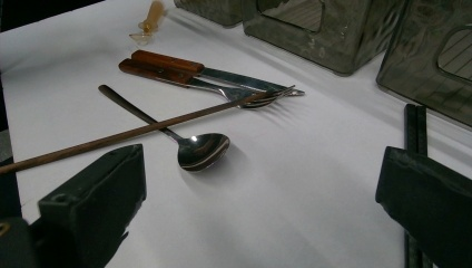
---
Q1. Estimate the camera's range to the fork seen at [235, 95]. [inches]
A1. Around 8.6 in

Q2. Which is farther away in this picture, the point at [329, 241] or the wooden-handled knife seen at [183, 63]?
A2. The wooden-handled knife seen at [183, 63]

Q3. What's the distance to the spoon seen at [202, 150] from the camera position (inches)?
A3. Around 6.6 in

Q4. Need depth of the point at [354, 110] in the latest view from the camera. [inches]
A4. Around 7.6 in

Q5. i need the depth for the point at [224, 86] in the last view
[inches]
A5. Around 9.2 in

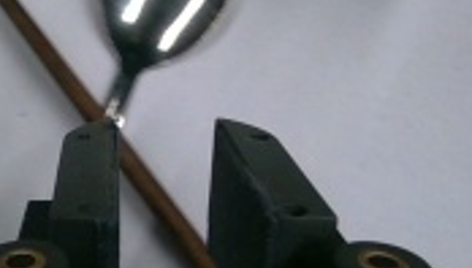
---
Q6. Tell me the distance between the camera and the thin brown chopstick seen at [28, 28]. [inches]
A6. Around 5.8 in

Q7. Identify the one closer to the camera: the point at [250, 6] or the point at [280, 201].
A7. The point at [280, 201]

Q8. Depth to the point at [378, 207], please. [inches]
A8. Around 6.2 in

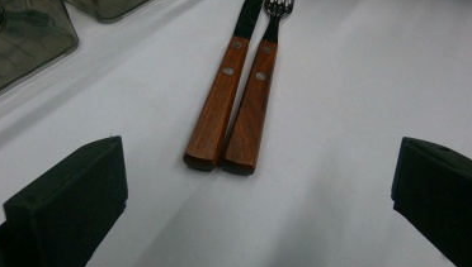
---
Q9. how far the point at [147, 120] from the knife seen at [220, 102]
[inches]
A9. Around 1.6 in

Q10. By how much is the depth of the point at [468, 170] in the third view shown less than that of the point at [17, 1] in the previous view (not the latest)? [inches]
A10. 3.3 in

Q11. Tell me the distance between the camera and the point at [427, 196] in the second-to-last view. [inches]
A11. Around 6.5 in

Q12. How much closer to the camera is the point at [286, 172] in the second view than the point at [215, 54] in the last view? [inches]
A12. 3.8 in

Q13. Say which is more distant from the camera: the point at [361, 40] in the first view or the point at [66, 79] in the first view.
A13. The point at [66, 79] in the first view

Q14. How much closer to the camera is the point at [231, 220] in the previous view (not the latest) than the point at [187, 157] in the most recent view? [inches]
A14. 1.5 in

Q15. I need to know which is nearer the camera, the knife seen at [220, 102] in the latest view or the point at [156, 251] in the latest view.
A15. The point at [156, 251] in the latest view

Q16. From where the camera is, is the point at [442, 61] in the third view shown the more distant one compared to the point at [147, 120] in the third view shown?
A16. Yes

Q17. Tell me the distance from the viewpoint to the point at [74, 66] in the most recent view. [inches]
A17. Around 6.5 in

